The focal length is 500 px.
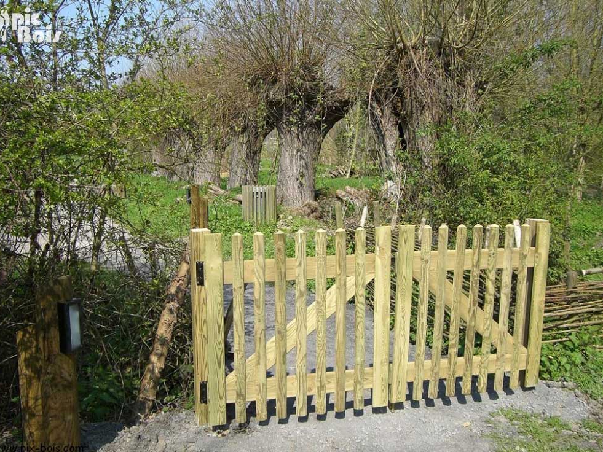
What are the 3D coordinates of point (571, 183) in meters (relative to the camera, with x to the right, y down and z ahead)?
(3.53, -0.56, 6.57)

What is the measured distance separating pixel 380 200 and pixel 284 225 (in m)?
3.54

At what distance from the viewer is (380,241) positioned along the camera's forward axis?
345cm

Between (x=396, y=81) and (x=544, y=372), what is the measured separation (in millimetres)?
6529

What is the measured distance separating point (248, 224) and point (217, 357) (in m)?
9.22

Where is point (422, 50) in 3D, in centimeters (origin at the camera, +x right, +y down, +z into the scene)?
(213, -310, 884)

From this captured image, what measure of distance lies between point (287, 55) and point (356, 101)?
2967mm

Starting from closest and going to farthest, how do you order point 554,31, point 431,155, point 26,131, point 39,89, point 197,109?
point 26,131 → point 39,89 → point 197,109 → point 431,155 → point 554,31

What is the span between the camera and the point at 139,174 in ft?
13.0

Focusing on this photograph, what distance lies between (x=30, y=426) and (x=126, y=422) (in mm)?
881

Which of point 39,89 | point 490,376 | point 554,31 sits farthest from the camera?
point 554,31

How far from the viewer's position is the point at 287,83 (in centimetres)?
1261

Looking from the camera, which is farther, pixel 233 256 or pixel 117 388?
pixel 117 388

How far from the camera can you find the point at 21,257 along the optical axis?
334cm

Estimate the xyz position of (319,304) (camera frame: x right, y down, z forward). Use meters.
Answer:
(0.12, 0.53, 3.40)

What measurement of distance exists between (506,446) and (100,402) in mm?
2843

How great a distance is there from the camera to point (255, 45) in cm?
1220

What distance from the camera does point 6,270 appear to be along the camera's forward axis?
3.27 meters

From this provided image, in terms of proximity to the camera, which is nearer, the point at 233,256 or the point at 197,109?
the point at 233,256

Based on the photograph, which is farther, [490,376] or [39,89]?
[490,376]

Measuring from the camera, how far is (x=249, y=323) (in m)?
5.38

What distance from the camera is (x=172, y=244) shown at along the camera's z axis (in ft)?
13.9

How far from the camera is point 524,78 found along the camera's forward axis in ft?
32.6
